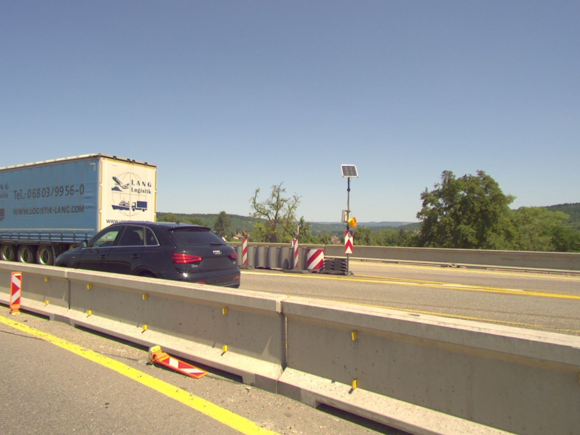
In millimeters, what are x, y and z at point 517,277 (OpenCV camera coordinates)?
(7709, 2000, 13868)

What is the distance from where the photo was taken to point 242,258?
637cm

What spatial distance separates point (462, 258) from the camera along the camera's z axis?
1779 centimetres

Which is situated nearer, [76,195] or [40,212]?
[76,195]

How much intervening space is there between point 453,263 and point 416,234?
134ft

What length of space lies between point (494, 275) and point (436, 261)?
417 cm

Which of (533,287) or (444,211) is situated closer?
(533,287)

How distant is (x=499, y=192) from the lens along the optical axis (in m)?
49.5

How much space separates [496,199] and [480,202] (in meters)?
1.78

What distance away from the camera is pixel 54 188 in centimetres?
1328

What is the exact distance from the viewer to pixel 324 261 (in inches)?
525

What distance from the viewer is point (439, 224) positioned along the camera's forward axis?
185ft

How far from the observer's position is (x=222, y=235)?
6.49m

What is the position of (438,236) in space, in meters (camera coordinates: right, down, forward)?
(19.16, 2.43, 52.04)

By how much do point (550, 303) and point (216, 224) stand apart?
6753mm

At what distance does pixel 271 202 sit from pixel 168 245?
161 feet

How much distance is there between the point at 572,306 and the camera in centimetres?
773

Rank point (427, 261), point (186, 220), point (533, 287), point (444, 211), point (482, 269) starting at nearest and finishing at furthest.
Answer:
point (186, 220) → point (533, 287) → point (482, 269) → point (427, 261) → point (444, 211)

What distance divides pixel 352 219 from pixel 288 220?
43329 mm

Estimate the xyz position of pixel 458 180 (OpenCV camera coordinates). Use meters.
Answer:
(21.30, -4.65, 51.20)

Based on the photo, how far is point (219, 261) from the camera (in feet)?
19.2

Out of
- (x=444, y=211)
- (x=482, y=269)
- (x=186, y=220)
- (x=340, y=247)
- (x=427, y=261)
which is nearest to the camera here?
(x=186, y=220)

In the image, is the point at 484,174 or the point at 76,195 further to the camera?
the point at 484,174
